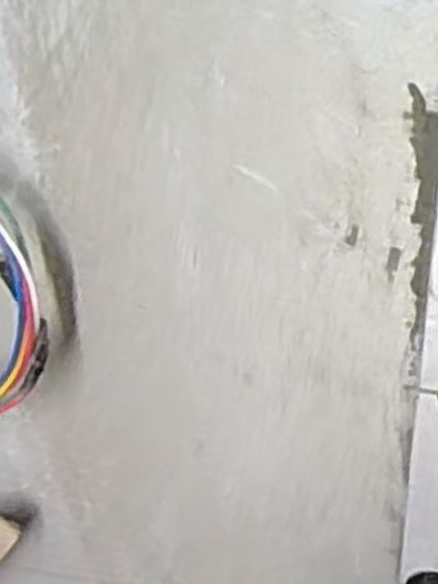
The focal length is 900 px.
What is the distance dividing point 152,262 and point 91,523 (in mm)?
215

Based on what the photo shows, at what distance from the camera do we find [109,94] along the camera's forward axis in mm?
454

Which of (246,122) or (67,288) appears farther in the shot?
(67,288)

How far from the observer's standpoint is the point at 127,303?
0.518m

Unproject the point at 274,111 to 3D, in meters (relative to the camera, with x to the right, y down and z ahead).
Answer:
(0.027, -0.087, 0.434)

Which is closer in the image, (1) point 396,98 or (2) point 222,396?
(1) point 396,98

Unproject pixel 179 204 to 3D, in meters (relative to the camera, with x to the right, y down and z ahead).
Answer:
(-0.021, -0.046, 0.476)

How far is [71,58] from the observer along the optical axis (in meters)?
0.448

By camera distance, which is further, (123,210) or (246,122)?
(123,210)

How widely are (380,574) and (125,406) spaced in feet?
0.638

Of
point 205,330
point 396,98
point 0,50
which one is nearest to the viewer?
point 396,98

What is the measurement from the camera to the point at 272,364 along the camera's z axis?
1.699 ft

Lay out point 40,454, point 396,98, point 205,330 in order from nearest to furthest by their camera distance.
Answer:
point 396,98, point 205,330, point 40,454

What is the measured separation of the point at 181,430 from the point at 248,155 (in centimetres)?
19.2

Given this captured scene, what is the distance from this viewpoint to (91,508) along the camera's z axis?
613mm

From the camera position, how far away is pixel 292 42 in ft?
1.348

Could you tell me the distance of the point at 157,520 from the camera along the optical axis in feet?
1.997

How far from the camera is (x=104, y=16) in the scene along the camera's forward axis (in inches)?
17.09

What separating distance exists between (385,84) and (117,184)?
0.152m

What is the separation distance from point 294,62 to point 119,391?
237 mm

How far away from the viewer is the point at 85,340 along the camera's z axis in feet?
1.760

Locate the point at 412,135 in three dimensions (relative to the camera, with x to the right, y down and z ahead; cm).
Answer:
(9.1, -7.4, 41.7)

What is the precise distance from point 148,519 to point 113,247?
208 mm
